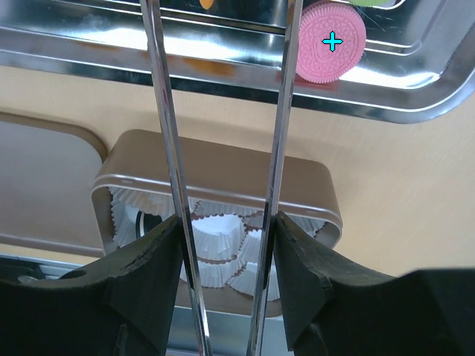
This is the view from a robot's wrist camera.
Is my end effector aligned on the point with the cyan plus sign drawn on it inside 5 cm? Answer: no
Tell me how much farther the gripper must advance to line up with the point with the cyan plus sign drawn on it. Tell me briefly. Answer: 9.0 cm from the fingertips.
